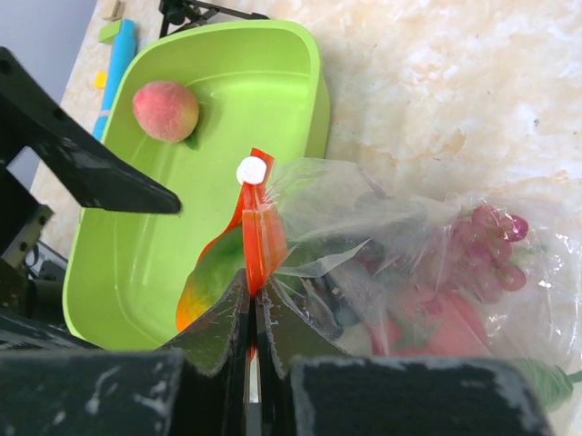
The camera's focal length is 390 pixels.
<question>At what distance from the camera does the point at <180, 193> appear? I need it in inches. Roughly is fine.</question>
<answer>19</answer>
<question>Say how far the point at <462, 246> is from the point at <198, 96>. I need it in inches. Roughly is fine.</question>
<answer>14</answer>
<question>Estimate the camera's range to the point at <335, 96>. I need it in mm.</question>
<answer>402</answer>
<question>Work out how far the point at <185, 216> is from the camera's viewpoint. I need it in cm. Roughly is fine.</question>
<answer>47</answer>
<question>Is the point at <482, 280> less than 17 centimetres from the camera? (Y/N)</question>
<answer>N</answer>
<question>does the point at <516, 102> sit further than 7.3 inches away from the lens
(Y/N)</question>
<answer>Y</answer>
